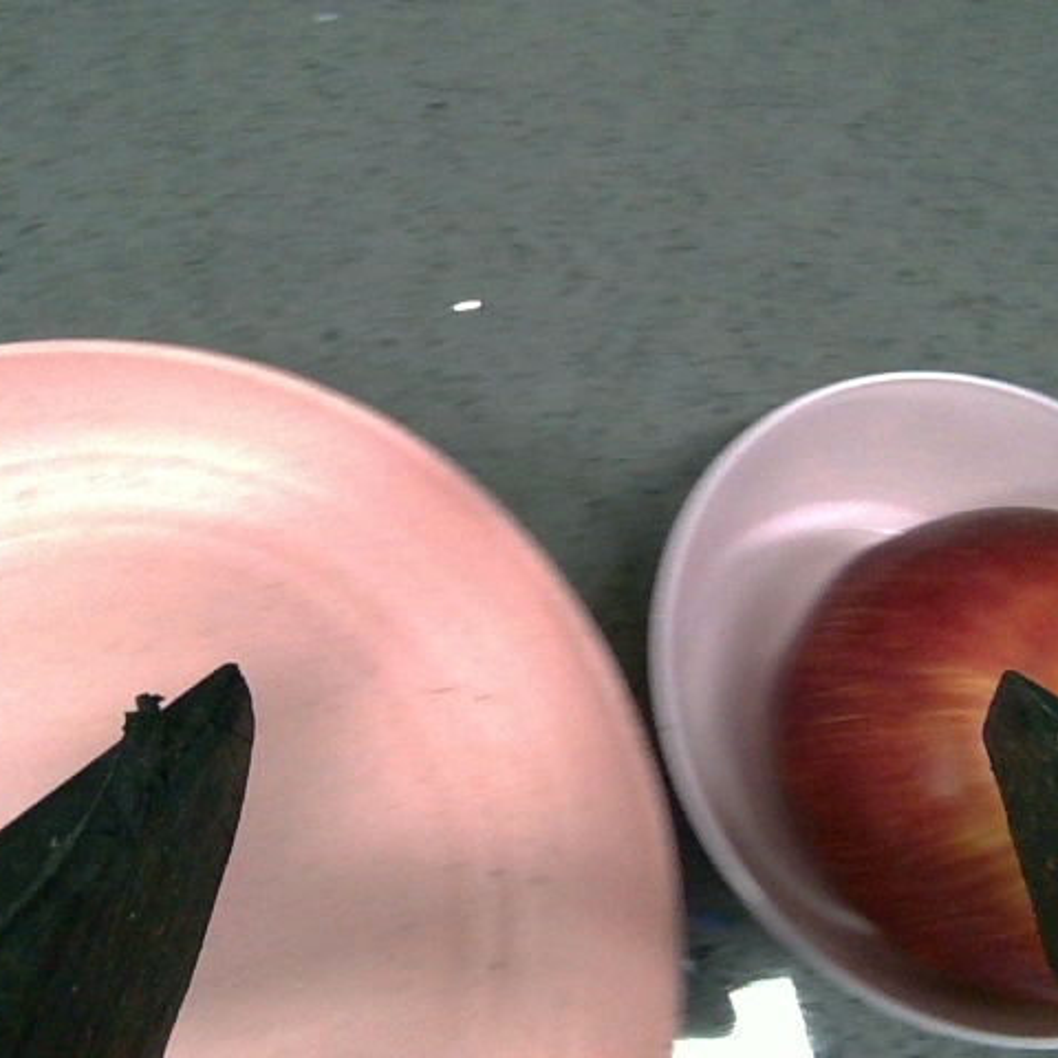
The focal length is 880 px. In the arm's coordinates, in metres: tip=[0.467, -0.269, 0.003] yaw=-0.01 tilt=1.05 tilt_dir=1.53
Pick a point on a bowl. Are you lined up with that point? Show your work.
Bowl: at (871, 457)
Spot straight below the gripper: (553, 836)
Error right in the picture ~ 0.069 m
Error up in the picture ~ 0.080 m
Picture right, in the arm's axes = (cos(yaw), sin(yaw)) = (cos(-0.01), sin(-0.01)) = (1.000, -0.010)
Picture up, in the arm's axes = (-sin(yaw), cos(yaw)) = (0.010, 1.000)
Move = error right * picture right + error up * picture up = 0.069 * (1.000, -0.010) + 0.080 * (0.010, 1.000) = (0.070, 0.079) m
Target = tip + move = (0.467, -0.269) + (0.070, 0.079) = (0.537, -0.190) m
Length of the move = sqrt(0.070**2 + 0.079**2) = 0.106 m
Lined up (within 0.02 m)? 0.106 >= 0.02, so no
